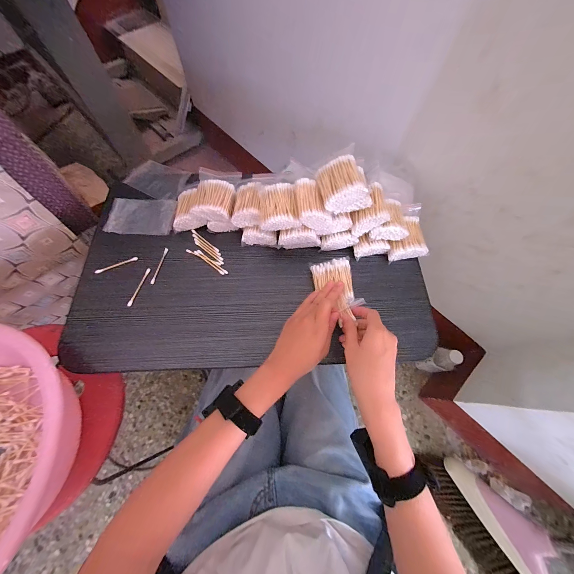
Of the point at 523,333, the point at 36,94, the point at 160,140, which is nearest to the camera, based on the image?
the point at 523,333

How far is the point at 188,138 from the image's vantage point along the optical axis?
1.22 meters

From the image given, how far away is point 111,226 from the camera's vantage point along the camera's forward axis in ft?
1.45

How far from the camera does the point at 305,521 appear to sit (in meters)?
0.32

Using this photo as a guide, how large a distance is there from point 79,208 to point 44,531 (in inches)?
33.92

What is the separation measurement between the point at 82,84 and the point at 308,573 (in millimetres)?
1321

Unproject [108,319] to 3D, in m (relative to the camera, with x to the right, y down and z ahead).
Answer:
(-0.283, 0.051, 0.382)

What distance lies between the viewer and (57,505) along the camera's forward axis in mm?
337

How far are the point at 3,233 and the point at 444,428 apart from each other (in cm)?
120.0

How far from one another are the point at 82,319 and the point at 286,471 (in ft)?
1.31

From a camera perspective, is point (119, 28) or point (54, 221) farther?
point (119, 28)

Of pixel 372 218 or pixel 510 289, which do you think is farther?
pixel 510 289

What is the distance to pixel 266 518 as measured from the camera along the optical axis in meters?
0.33

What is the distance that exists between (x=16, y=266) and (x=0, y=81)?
147.6 cm

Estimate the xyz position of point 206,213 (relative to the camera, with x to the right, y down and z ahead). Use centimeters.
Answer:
(-13.2, -12.2, 39.7)

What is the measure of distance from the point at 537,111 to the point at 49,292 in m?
1.02

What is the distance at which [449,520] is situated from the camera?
2.205ft

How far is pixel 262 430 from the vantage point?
0.43m

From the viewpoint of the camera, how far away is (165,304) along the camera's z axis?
399 mm

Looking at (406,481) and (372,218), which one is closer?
(406,481)

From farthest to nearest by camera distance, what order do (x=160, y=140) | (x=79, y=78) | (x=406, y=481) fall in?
(x=160, y=140) > (x=79, y=78) > (x=406, y=481)

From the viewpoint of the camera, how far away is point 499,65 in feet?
1.12

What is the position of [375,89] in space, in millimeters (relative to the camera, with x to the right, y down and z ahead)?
(230, -514, 628)
